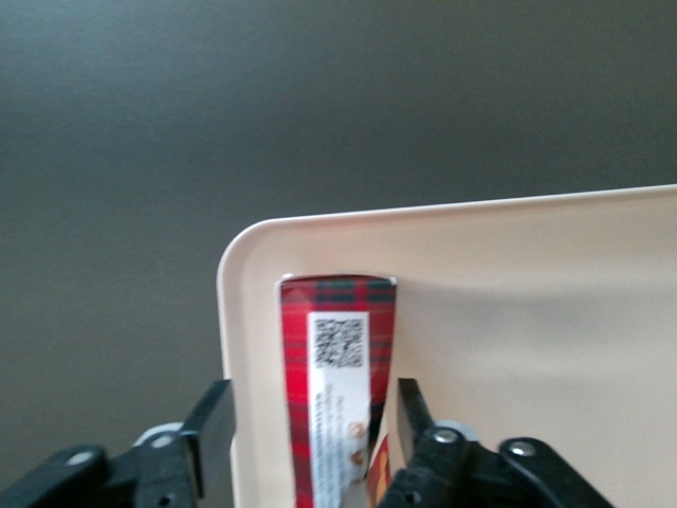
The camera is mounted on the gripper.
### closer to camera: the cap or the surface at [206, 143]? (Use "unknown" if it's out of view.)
unknown

